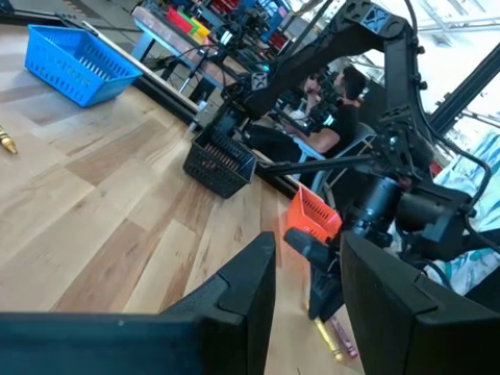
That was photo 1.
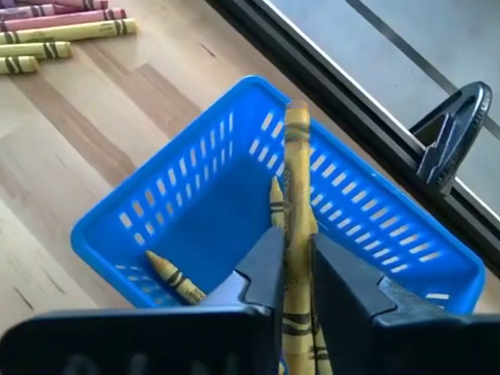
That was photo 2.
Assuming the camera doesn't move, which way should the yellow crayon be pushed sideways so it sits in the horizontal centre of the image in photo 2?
right
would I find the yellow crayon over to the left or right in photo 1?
left
